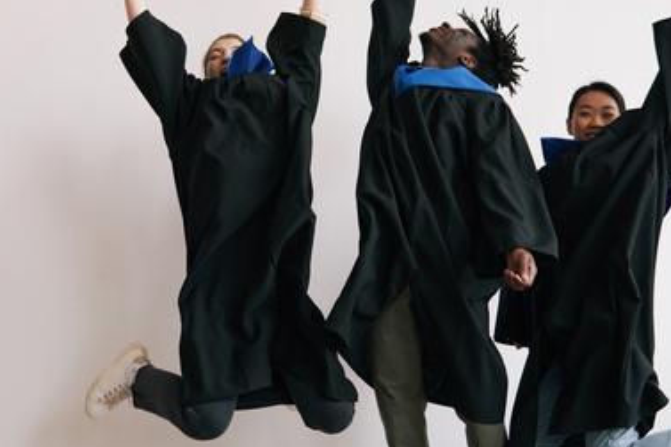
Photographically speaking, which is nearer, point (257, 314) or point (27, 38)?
point (257, 314)

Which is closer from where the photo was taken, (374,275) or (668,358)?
(374,275)

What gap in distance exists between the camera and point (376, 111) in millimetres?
2880

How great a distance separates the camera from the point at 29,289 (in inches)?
134

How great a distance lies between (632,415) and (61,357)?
162 cm

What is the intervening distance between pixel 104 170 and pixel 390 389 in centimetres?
120

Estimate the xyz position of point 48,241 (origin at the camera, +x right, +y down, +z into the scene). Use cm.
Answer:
(-84, 5, 341)

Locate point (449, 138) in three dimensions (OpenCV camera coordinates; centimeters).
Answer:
(26, -20, 276)

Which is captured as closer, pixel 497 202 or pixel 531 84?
pixel 497 202

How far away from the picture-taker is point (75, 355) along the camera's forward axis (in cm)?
336

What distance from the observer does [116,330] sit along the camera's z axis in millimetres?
3373

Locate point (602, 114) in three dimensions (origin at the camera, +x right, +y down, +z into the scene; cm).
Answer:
(66, -27, 296)

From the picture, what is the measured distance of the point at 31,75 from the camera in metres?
3.48

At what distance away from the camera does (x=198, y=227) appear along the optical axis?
282 cm

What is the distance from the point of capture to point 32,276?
3.40m

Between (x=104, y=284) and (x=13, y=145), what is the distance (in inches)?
19.7

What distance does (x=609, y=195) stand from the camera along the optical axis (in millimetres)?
2728

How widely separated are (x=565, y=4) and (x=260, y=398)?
160cm

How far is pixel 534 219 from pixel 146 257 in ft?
4.07

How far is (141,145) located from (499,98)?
115 centimetres

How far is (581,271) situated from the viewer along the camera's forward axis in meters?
2.72
